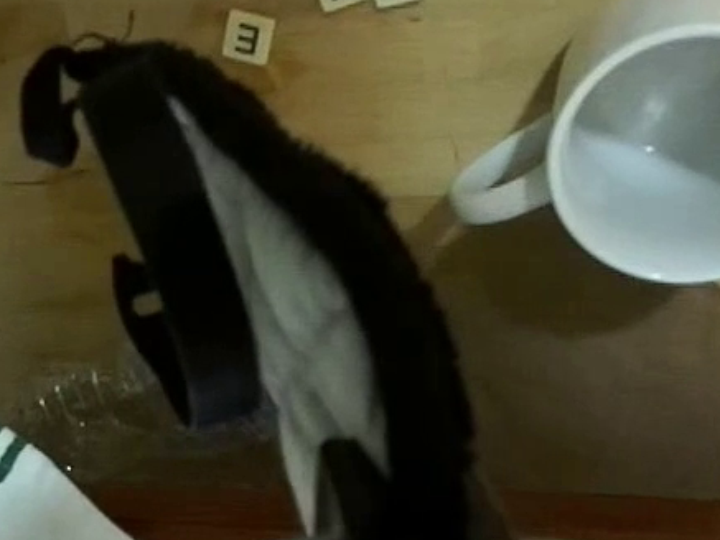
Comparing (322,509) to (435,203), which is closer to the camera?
(322,509)

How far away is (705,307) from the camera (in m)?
0.511

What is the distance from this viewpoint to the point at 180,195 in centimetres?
19.0

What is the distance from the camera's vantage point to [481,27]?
18.79 inches

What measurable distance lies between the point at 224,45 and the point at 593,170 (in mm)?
152

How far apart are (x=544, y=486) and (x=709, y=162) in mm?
168

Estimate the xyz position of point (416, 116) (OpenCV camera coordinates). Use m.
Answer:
(0.020, -0.060, 0.495)

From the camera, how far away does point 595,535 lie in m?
0.414

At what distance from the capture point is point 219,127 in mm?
185

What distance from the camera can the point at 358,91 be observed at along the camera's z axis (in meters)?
0.493

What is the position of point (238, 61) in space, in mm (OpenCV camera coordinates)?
(-50, -83, 494)

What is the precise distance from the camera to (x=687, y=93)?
1.512ft

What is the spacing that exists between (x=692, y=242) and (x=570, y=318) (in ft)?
0.337

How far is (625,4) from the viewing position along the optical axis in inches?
17.31

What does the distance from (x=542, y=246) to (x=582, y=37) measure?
0.094 metres

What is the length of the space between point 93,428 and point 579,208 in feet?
0.920

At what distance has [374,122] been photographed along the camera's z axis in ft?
1.633

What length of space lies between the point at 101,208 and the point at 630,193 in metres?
0.222

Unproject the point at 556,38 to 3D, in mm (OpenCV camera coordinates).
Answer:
(70, -84, 476)
